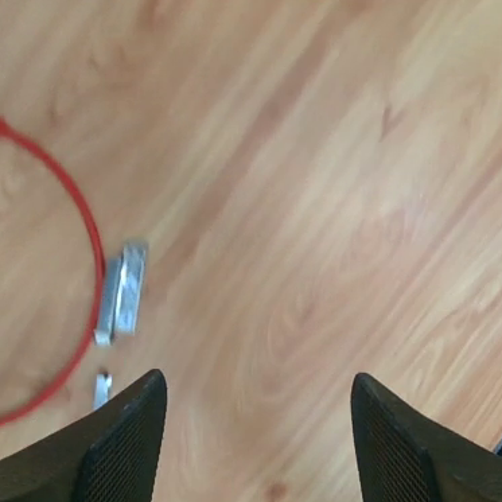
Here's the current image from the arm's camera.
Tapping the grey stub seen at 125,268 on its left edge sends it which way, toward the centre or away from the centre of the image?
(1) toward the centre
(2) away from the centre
1
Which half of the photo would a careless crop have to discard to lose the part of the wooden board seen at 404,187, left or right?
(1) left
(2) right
2
